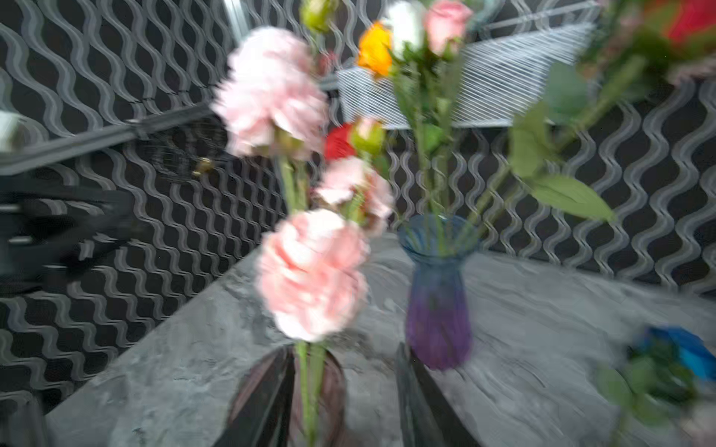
> Seen from the camera, does reaching the purple-blue vase from its right put the hand between the pale pink bloom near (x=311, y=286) and the purple-blue vase?
no
> If the pale pink bloom and the purple-blue vase were packed into a tray keeping their left-to-right order from the photo, which end would the purple-blue vase go in, left or right?
right
